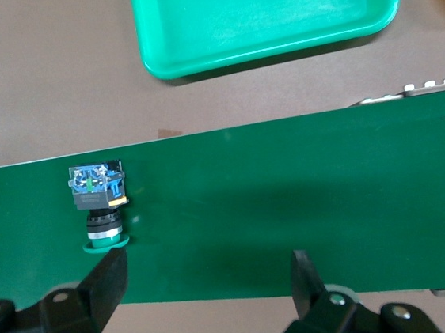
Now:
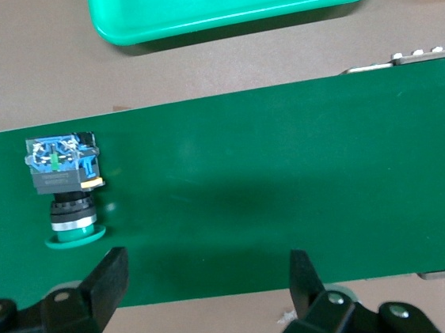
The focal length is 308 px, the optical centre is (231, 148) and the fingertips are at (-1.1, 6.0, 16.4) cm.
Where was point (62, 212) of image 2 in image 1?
[95, 224]
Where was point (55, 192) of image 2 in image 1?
[90, 208]
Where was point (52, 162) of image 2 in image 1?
[87, 185]
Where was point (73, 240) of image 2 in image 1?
[103, 246]
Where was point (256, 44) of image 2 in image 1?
[282, 73]
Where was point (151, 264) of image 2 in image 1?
[166, 268]
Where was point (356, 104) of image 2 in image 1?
[368, 132]
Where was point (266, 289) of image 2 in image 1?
[274, 294]
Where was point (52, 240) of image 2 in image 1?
[88, 246]
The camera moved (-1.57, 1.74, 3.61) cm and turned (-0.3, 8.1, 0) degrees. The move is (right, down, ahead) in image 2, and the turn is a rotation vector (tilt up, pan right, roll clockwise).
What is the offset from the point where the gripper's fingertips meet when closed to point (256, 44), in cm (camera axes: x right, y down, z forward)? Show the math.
In image 1: (282, 73)
Lens distortion: small
Without the rotation = (282, 73) rotated by (0.3, -8.1, 0) degrees = (238, 72)
Parallax in y = 72 - 44 = 28 px
Pixels from centre = 72 - 148 = -76 px
Depth = (focal length * move down - pixels from centre * move ahead) / parallax = (308 * 1.74 - (-76) * 3.61) / 28 = (535.92 - (-274.36)) / 28 = 810.28 / 28 = 28.9 cm
Right of the camera = (x - centre x) * depth / focal length = (256 - 231) * 28.9 / 308 = 2.3 cm
Down from the camera = (y - centre y) * depth / focal length = (44 - 148) * 28.9 / 308 = -9.8 cm
Offset = (right, down, depth) - fingertips = (2.3, -9.8, 28.9) - (-1.1, 6.0, 16.4) = (3.4, -15.8, 12.5) cm
If I closed now, would that point be between the fingertips? no
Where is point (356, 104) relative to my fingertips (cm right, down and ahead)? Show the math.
In image 1: (368, 132)
Lens distortion: small
Without the rotation = (368, 132) rotated by (0.3, -8.1, 0) degrees = (319, 131)
Parallax in x = 319 - 356 = -37 px
Pixels from centre = 319 - 231 = 88 px
Depth = (focal length * move right - pixels from centre * move ahead) / parallax = (308 * (-1.57) - 88 * 3.61) / (-37) = (-483.56 - 317.68) / (-37) = -801.24 / (-37) = 21.7 cm
Right of the camera = (x - centre x) * depth / focal length = (356 - 231) * 21.7 / 308 = 8.8 cm
Down from the camera = (y - centre y) * depth / focal length = (104 - 148) * 21.7 / 308 = -3.1 cm
Offset = (right, down, depth) - fingertips = (8.8, -3.1, 21.7) - (-1.1, 6.0, 16.4) = (9.9, -9.1, 5.3) cm
If I closed now, would that point be between the fingertips? no
